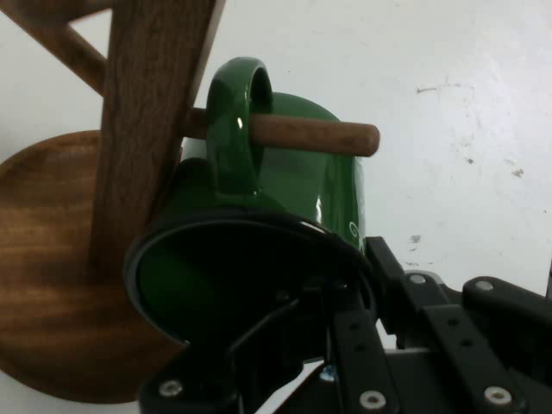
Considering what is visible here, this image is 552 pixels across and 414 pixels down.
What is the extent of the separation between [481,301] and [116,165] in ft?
0.398

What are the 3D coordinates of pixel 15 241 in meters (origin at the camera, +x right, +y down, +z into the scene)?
(-0.125, 0.017, 0.253)

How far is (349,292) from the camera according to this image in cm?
14.9

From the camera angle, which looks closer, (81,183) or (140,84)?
(140,84)

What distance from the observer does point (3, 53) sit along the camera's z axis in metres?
0.305

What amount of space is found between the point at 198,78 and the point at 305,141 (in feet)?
0.119

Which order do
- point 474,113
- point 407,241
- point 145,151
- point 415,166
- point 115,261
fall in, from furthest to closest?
point 474,113 > point 415,166 > point 407,241 > point 115,261 > point 145,151

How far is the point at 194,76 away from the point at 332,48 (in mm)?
298

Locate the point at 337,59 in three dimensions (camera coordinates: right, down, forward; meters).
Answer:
(0.048, -0.117, 0.414)

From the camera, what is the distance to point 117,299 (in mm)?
259

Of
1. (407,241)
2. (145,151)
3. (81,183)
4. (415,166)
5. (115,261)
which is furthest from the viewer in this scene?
(415,166)

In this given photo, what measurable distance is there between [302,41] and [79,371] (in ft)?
0.937

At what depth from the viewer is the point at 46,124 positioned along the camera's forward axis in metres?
0.296

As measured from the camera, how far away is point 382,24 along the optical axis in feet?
1.494

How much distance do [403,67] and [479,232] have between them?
5.98 inches

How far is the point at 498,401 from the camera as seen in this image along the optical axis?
9.1 centimetres

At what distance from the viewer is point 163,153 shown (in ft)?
0.542

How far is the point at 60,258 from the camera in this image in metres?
0.258

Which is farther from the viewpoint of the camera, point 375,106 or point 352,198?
point 375,106

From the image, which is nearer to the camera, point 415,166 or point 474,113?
point 415,166

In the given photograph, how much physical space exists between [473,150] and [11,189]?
336 millimetres

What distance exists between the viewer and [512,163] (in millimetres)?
437

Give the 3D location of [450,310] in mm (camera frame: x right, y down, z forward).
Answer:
(42, 25, 127)
